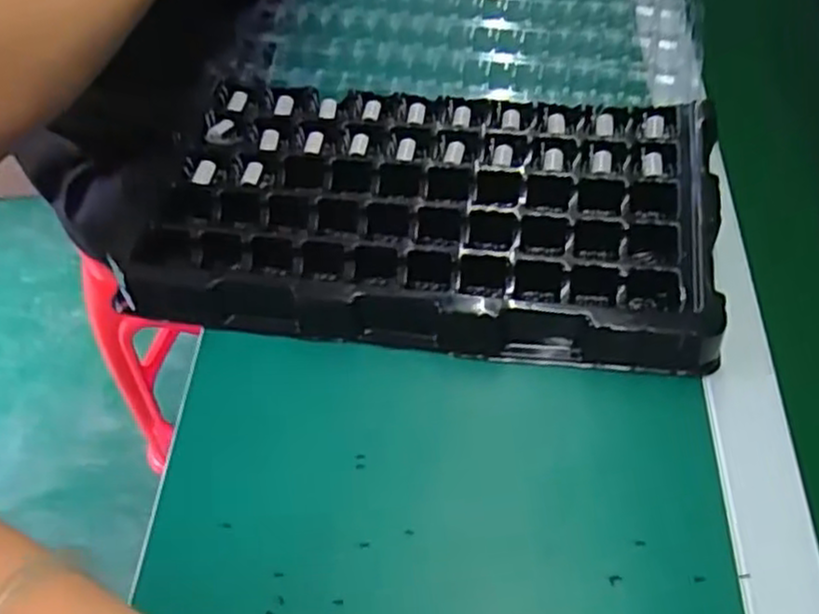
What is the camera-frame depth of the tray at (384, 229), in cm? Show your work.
Edges: (120, 274), (724, 297)
Actual span across the line of sight ≈ 38.6 cm
Span in pixels = √((724 - 120)² + (297 - 274)²) = 604 px
Focal length ≈ 740 px
Depth = focal length × actual span / span in pixels = 740 × 38.6 / 604 = 47.3 cm
